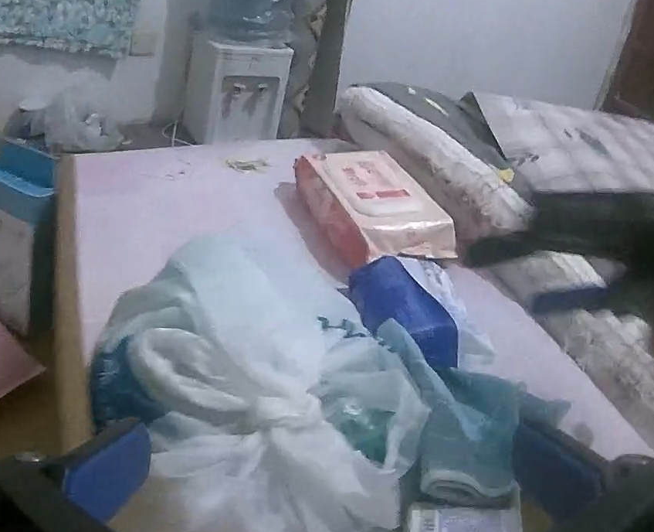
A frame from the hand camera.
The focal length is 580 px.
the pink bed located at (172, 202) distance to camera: 611 millimetres
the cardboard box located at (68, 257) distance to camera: 307 millimetres
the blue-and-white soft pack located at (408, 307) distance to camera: 438 millimetres
